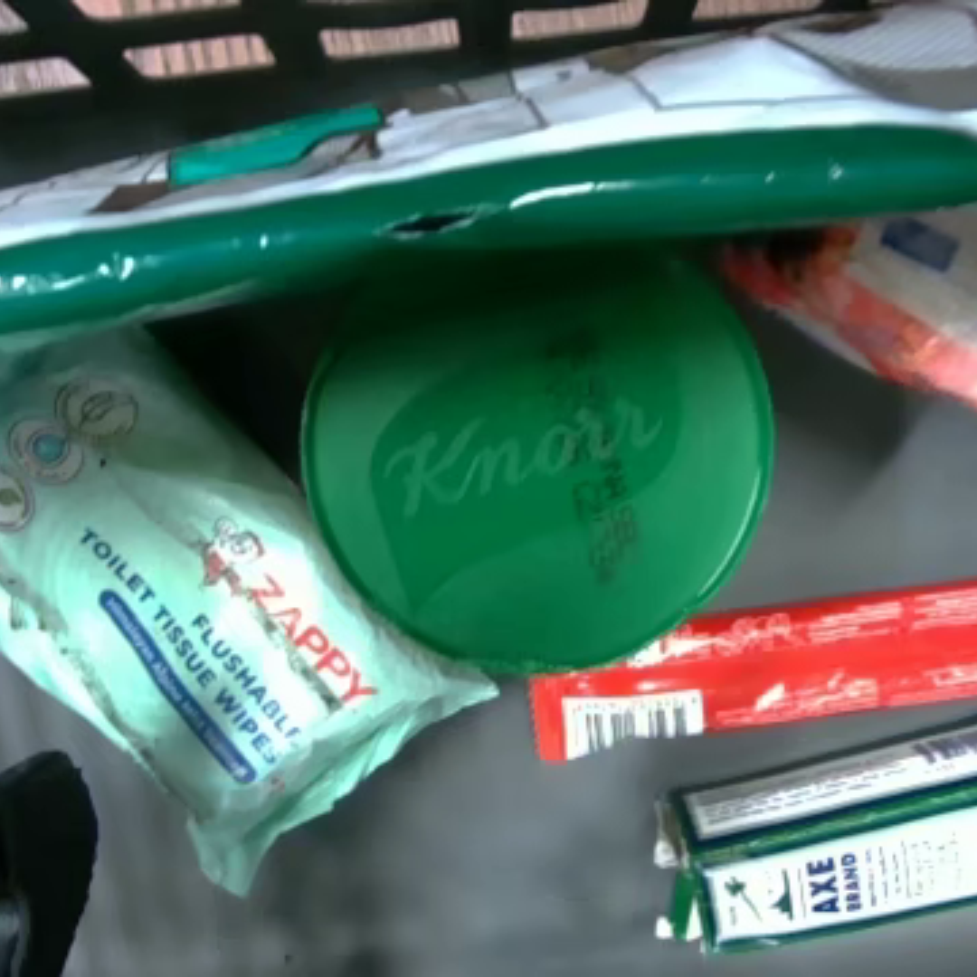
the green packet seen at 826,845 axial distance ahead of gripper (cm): 7.3
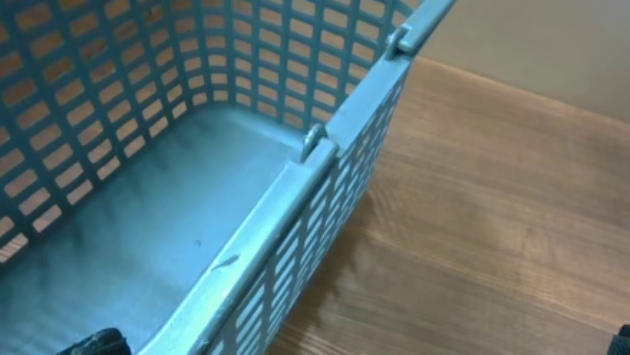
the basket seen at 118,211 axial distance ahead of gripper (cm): 33.6
